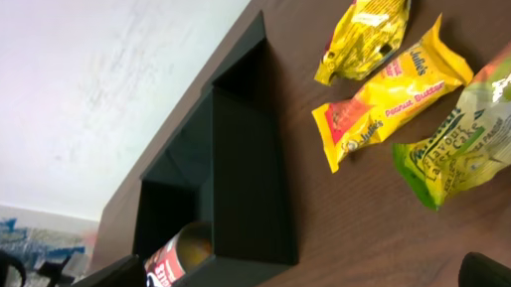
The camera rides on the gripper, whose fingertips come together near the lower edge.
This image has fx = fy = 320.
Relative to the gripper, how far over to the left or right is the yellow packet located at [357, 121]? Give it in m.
Estimate: 0.04 m right.

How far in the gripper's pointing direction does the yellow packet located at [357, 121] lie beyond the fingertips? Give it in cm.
Estimated 16 cm.

